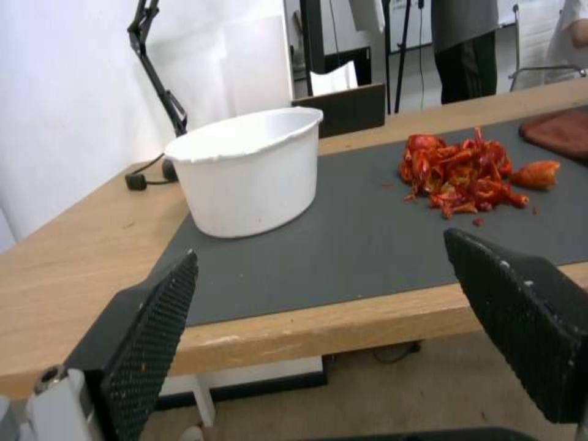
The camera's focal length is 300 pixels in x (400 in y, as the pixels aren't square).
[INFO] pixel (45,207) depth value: 103.5 centimetres
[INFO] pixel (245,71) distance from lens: 92.1 centimetres
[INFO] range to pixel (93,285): 39.2 centimetres
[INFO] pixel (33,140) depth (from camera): 95.1 centimetres
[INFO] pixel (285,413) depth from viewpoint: 112.3 centimetres
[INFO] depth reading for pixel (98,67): 89.3 centimetres
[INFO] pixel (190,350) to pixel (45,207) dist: 108.3 centimetres
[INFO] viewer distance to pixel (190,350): 28.6 centimetres
